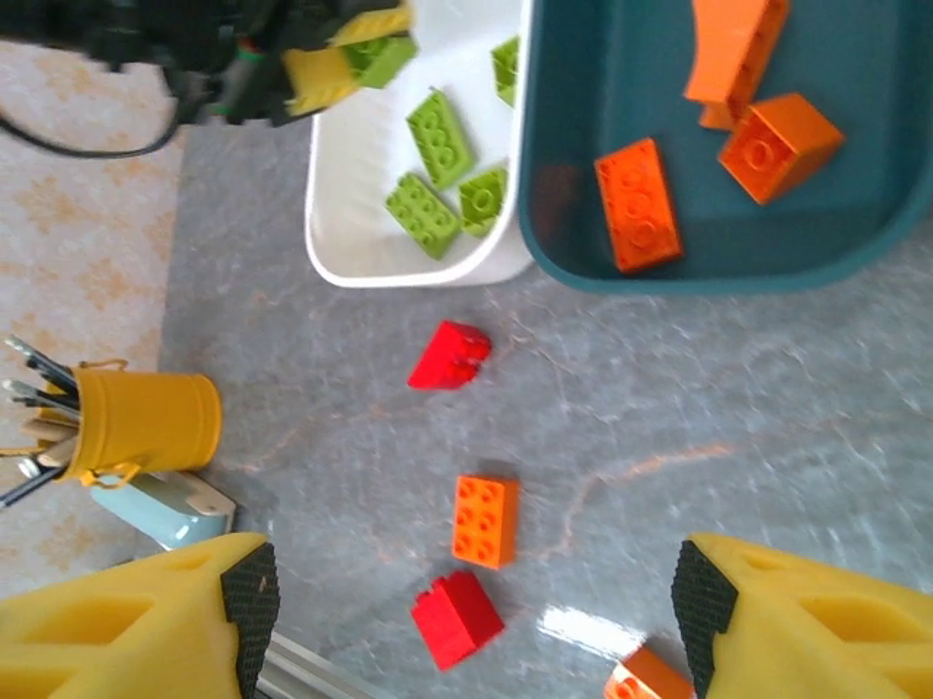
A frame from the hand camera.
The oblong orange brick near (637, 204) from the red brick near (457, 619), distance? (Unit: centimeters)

~24.6 centimetres

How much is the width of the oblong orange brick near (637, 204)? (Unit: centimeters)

~3.2 centimetres

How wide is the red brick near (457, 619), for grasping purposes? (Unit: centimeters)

~4.4 centimetres

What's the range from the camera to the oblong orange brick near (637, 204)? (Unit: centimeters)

~29.8 centimetres

